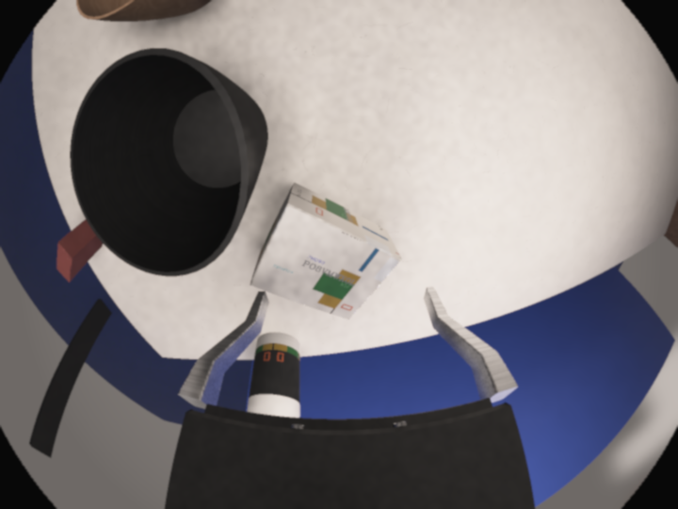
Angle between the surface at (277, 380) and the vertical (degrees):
0
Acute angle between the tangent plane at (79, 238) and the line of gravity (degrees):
0
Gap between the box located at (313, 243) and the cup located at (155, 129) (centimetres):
2.0
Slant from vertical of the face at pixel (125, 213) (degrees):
6
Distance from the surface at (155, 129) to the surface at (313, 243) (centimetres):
12.5
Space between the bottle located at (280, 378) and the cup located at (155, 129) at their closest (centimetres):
15.0
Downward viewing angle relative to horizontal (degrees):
55
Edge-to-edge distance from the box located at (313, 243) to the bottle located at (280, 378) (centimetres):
9.0
